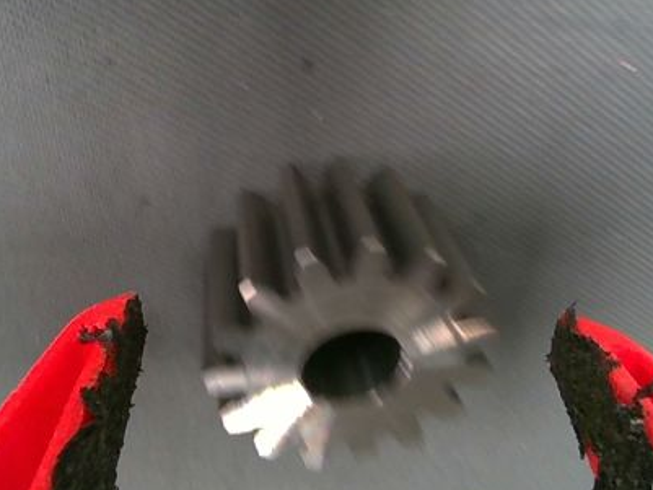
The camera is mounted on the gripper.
<question>i wonder if the gear located at (x=346, y=332) is wider than 7 centimetres
a) No
b) Yes</question>
<answer>a</answer>
